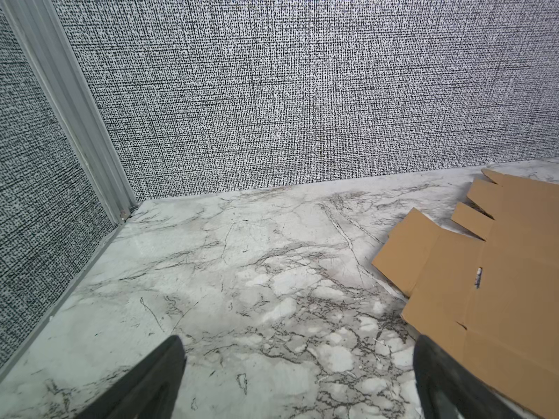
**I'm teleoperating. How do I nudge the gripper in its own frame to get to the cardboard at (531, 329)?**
Right: 21.8 centimeters, down: 9.8 centimeters, forward: 8.4 centimeters.

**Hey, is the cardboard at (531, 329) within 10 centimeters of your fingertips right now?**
Nope.

